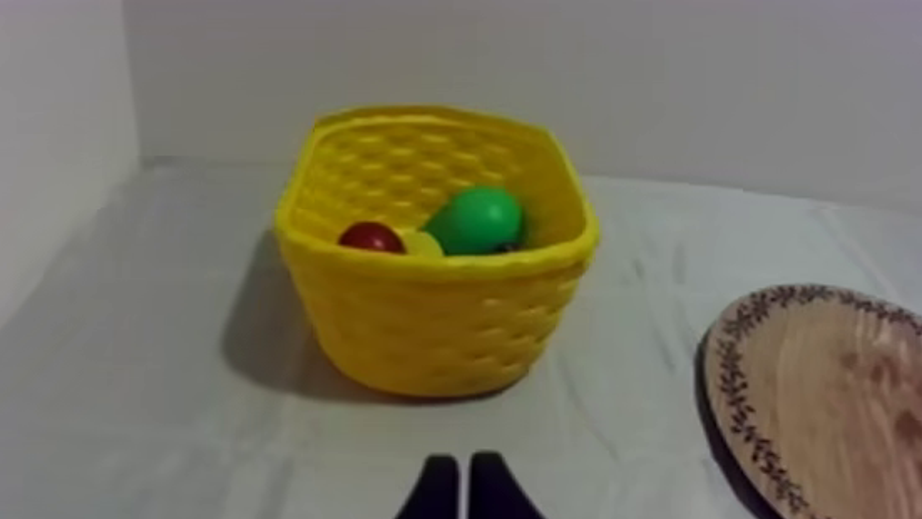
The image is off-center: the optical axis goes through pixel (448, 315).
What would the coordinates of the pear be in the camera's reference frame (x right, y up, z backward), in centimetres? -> (2.1, 6.9, -45.8)
